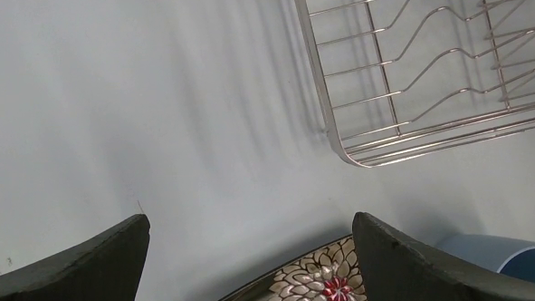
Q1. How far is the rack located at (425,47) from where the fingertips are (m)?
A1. about 0.305 m

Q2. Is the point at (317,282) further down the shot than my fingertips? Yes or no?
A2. yes

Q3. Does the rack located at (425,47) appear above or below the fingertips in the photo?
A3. above

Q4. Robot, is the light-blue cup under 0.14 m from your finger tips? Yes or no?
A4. no

